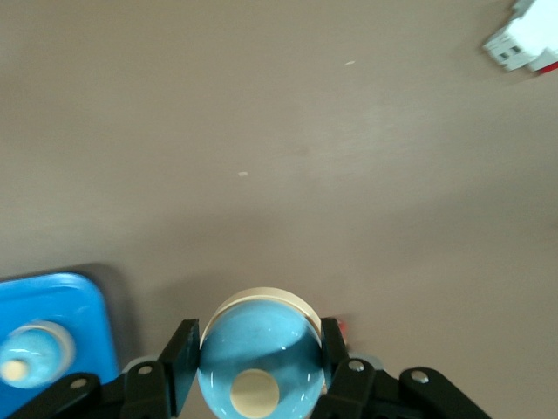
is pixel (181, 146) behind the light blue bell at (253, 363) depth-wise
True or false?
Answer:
true
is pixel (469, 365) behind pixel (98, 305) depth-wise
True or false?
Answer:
true
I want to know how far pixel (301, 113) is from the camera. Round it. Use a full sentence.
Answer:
The camera is separated from pixel (301, 113) by 0.37 meters.
